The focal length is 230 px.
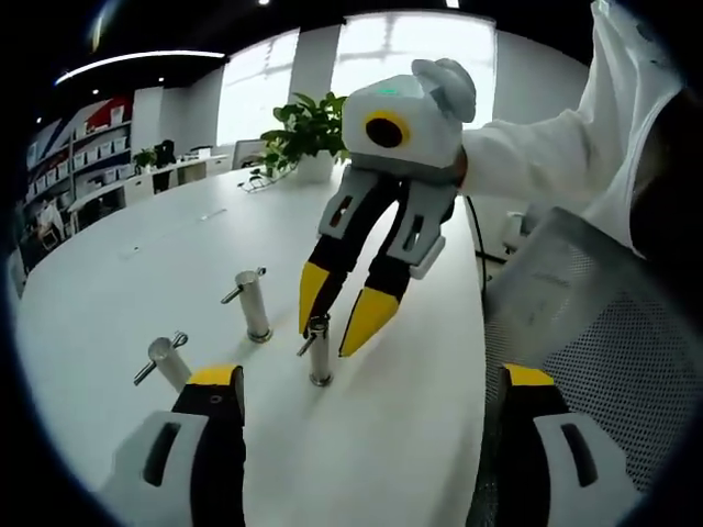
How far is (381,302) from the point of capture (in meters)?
0.137

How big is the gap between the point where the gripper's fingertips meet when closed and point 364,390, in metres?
0.063

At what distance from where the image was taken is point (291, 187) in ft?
2.405

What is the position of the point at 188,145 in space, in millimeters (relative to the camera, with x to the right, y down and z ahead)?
(-3826, -2649, 3355)

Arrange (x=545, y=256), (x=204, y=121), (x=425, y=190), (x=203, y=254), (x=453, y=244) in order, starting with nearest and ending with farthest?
(x=425, y=190) → (x=545, y=256) → (x=203, y=254) → (x=453, y=244) → (x=204, y=121)

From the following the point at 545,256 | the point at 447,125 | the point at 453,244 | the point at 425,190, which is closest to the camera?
the point at 447,125

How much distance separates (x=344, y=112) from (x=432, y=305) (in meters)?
0.228

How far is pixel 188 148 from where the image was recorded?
3.397 m

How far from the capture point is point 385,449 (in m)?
0.124

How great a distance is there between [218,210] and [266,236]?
0.245m

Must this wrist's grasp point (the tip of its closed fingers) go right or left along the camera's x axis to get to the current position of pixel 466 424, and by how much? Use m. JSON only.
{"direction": "right", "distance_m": 0.075}

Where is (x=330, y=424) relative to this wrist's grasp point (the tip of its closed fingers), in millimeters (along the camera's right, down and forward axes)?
(-29, 52, 22)

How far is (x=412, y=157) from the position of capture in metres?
0.127

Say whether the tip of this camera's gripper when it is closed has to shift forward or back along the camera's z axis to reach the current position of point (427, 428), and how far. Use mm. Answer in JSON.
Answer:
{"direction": "forward", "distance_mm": 24}

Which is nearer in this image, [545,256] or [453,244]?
[545,256]

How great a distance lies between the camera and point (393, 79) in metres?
0.107

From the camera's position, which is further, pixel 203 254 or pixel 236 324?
pixel 203 254

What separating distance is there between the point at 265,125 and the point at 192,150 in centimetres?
134.5

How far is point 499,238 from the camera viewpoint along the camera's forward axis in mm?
2150

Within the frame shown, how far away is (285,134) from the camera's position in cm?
67.8

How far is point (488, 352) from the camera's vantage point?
23.3 centimetres

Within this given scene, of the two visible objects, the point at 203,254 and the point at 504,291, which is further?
the point at 203,254

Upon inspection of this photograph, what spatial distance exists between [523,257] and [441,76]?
247mm

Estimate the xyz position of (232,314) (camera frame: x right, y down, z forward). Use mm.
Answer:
(-142, 49, 213)

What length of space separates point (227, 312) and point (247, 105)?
3.899m

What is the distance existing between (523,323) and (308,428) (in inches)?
9.33

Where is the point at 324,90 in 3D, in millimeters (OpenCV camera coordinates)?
(-486, -2071, 2086)
